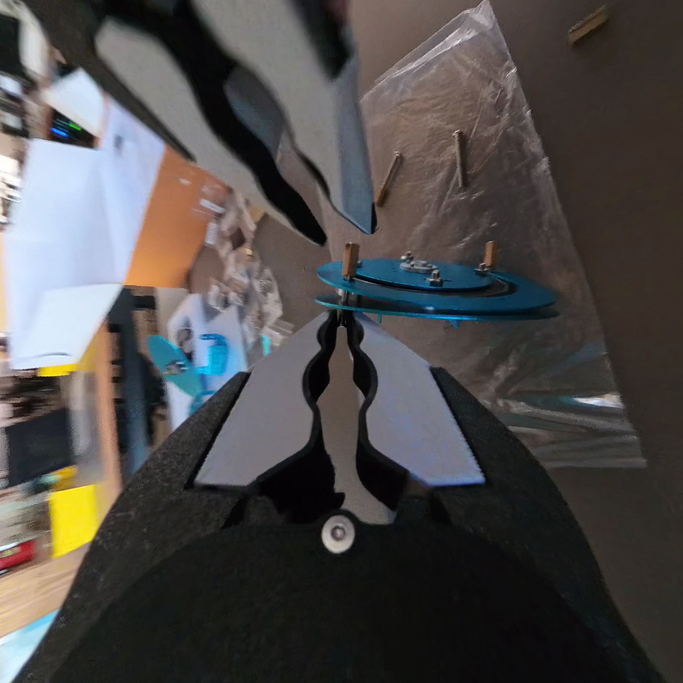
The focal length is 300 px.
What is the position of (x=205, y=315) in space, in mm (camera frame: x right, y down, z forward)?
(-214, -43, 474)

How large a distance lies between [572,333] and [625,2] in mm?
167

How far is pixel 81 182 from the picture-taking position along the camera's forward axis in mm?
626

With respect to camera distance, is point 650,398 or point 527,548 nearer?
point 527,548

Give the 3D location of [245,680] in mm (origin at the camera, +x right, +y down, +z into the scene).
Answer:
(-12, 42, 38)

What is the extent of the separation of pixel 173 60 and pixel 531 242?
19.0 cm

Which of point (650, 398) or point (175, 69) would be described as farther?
point (650, 398)

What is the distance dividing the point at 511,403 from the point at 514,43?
22.2 cm

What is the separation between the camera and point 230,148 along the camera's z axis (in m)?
0.115

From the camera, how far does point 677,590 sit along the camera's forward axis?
14.5 centimetres

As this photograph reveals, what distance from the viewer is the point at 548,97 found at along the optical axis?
171mm

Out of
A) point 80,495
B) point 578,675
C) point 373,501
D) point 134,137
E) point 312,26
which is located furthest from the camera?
point 80,495

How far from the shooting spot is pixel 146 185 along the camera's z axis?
0.462 m

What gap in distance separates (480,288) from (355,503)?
230 millimetres

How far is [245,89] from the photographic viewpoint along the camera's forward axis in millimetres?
124

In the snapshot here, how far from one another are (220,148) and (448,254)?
158mm

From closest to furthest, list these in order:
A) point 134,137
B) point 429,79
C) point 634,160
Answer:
point 634,160, point 429,79, point 134,137

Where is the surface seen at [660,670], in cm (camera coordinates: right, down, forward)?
(16.0, 16.4, 15.1)

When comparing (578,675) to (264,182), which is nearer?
(578,675)

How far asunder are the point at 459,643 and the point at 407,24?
0.342 metres

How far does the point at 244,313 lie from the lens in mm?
401

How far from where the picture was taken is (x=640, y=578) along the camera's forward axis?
15.4 centimetres

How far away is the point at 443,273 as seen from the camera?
166mm
